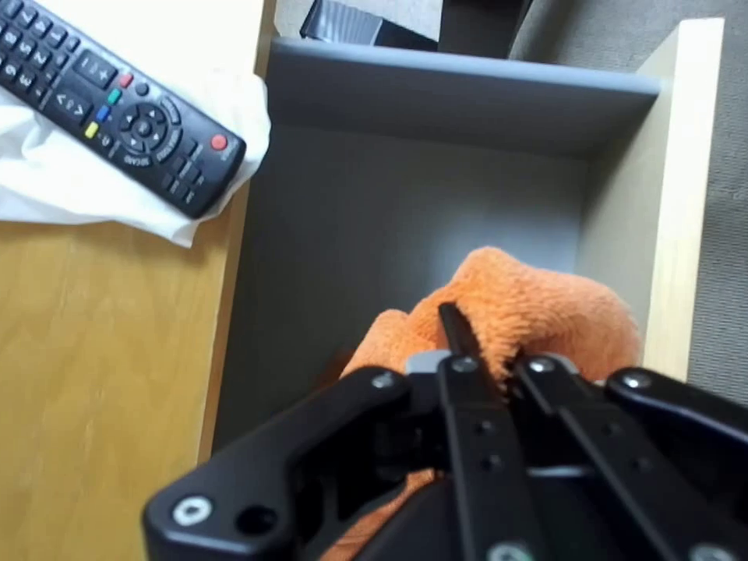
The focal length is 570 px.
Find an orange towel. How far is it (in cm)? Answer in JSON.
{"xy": [539, 310], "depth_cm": 15.3}
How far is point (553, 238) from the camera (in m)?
0.54
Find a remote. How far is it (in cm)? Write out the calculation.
Pixel: (141, 127)
Opposite edges: (51, 120), (100, 46)
Size in pixels = sqrt((100 - 51)**2 + (120 - 46)**2) = 89 px
Actual size ~ 4.9 cm
Distance = focal length * actual size / size in pixels = 570 * 4.9 / 89 = 31.4 cm
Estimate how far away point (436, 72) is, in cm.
40.4
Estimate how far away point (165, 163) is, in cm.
30.3
